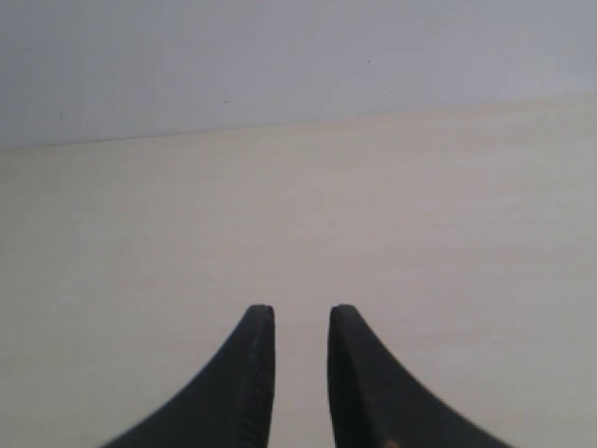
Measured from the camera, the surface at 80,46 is 61.5 cm away.
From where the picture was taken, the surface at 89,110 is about 67.0 cm away.
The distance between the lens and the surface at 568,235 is 42.6 cm.
